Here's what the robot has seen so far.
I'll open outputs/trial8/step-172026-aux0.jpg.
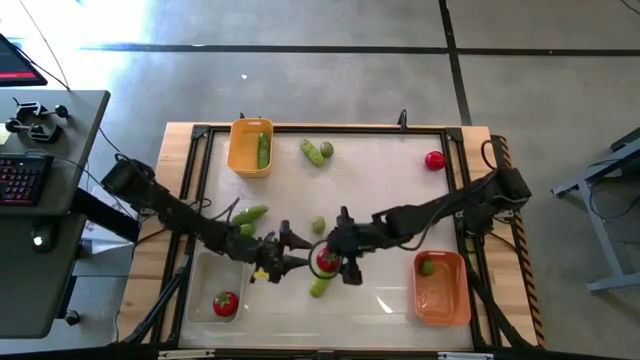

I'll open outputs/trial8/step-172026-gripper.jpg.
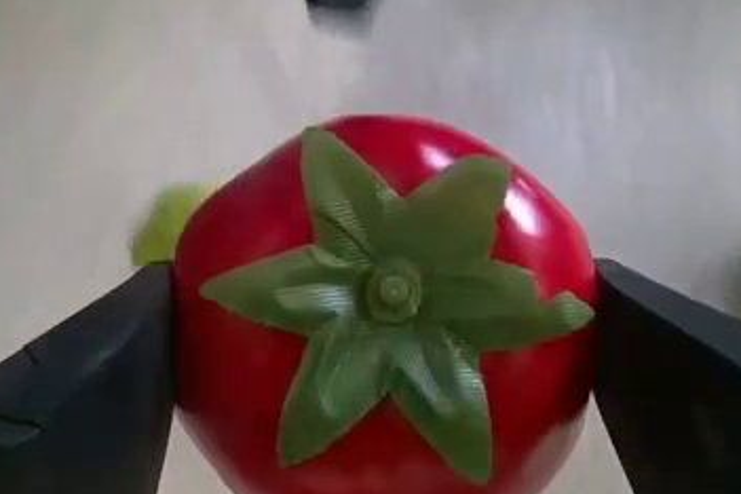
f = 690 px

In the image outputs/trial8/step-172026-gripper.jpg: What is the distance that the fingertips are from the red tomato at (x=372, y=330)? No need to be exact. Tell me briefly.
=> Roughly 18 mm.
